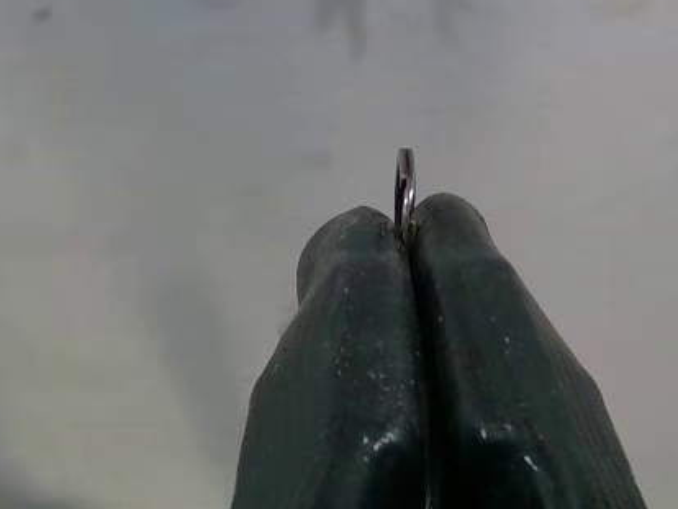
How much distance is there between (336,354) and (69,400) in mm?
904

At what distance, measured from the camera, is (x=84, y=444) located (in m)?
0.92

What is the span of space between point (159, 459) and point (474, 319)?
903 mm

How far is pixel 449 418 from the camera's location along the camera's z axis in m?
0.06

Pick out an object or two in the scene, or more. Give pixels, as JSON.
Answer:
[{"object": "key ring", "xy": [406, 180]}]

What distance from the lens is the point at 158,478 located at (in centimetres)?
92.0

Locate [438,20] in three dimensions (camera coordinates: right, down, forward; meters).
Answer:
(0.076, -0.184, 0.504)

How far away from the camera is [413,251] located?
8.6 cm

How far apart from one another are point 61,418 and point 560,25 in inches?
30.68

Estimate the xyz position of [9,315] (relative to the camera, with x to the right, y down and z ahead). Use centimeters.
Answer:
(-40.6, 7.2, 83.3)

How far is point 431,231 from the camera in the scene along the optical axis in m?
0.09

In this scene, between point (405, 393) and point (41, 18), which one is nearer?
point (405, 393)

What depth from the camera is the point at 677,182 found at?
534mm

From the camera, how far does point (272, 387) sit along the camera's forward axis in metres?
0.07

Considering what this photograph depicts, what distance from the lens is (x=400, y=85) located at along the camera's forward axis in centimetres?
54.1

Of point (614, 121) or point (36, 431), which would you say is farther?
point (36, 431)

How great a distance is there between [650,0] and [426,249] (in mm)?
475

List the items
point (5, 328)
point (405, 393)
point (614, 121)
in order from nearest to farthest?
point (405, 393) → point (614, 121) → point (5, 328)
